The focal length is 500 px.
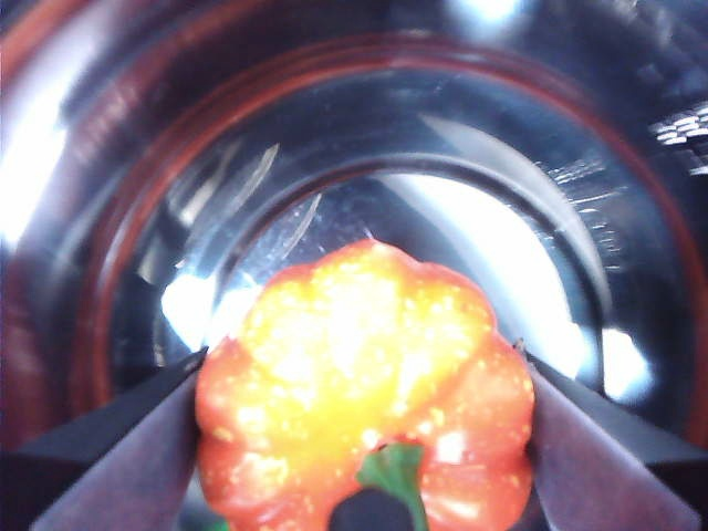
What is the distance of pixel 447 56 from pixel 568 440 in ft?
0.36

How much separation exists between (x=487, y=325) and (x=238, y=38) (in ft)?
0.30

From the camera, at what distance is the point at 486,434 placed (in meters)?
0.10

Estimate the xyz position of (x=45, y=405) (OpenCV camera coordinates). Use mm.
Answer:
(-75, 34, 119)

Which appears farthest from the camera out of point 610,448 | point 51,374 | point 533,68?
point 533,68

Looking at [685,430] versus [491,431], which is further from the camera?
[685,430]

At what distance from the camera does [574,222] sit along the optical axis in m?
0.18

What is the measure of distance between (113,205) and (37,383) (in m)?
0.05

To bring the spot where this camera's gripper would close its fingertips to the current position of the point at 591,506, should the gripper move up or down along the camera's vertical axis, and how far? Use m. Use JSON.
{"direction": "down", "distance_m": 0.018}

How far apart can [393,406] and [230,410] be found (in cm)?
3.0

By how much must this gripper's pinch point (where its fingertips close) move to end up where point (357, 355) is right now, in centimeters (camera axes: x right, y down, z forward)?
(-0.1, -0.8, -3.9)

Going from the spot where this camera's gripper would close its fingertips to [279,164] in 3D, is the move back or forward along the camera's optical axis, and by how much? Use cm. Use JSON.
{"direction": "forward", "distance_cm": 3.6}

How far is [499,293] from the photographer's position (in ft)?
0.63

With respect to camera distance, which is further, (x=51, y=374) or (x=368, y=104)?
(x=368, y=104)

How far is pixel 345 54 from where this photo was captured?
0.476ft

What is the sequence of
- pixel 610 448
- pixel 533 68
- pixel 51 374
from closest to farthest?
pixel 610 448
pixel 51 374
pixel 533 68

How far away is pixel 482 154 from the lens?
0.578 feet

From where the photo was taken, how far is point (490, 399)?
0.10 m

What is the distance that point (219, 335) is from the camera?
0.569 ft

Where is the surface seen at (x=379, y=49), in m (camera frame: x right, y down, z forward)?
(0.005, -0.062, 0.145)

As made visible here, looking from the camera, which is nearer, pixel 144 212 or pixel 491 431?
pixel 491 431

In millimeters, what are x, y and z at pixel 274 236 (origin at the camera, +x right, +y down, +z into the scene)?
(-33, -10, 185)

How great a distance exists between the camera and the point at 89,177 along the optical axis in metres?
0.12

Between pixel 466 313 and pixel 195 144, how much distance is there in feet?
0.30

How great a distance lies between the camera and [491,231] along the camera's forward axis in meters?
0.19

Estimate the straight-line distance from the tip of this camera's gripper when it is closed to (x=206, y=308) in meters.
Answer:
0.07

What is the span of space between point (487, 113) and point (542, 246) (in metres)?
0.06
